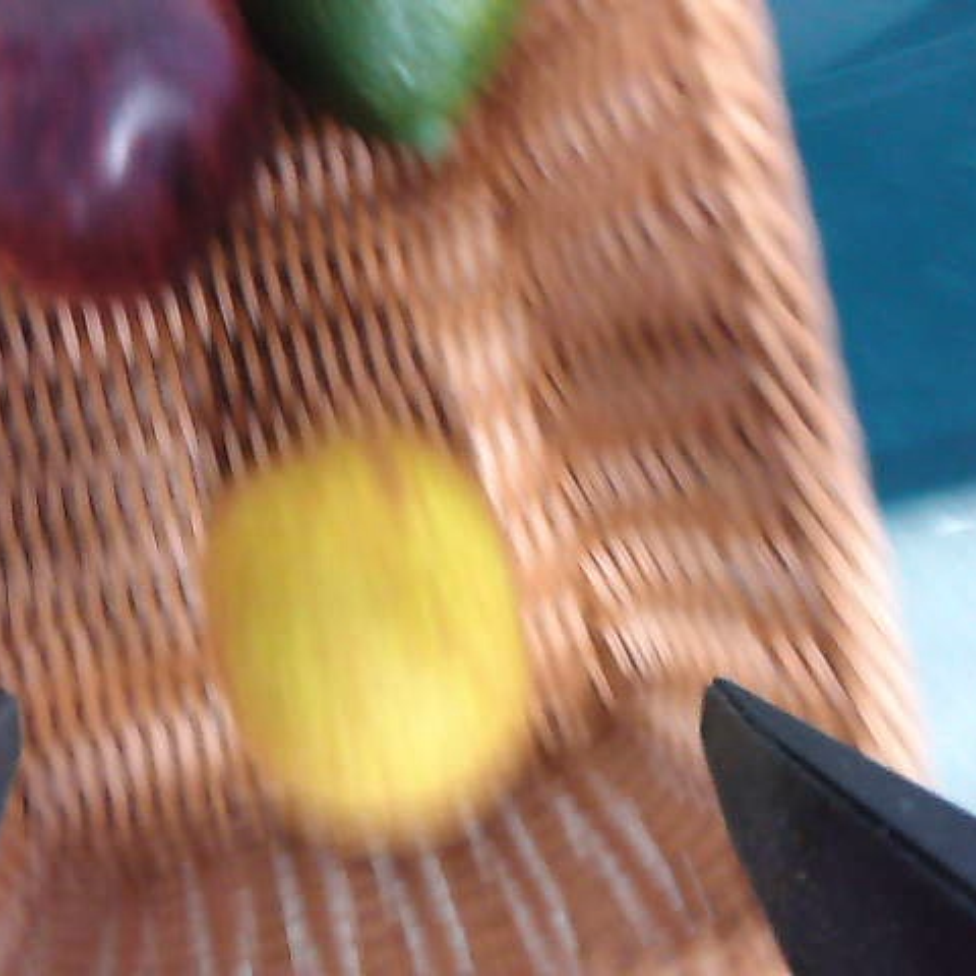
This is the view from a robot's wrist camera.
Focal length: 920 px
Q1. If a reach ended at the yellowish fruit instead of the dark red-purple fruit at column 76, row 133, which way must the arm go to fix it, left or right?
A1. Left.

Q2. If a crop box centered on the yellowish fruit were slid until it was centered on the dark red-purple fruit at column 76, row 133, would it slide right or left?
A2. Left.

Q3. If someone viewed this photo upside down, would the yellowish fruit look higher than the dark red-purple fruit at column 76, row 133 to them?
A3. Yes.

